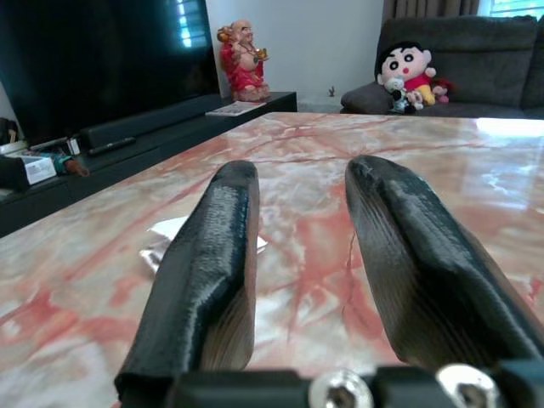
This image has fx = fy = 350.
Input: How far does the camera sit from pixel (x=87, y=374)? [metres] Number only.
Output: 0.235
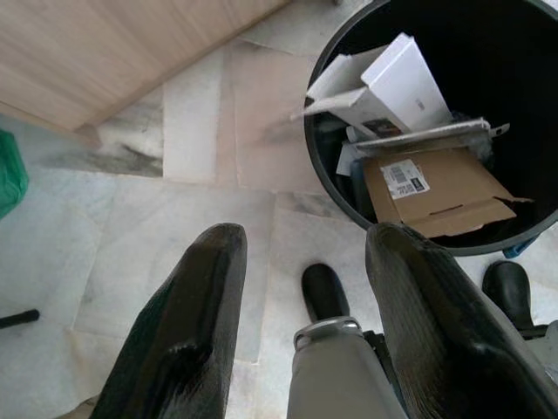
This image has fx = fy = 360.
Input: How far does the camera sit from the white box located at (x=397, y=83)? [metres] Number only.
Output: 0.395
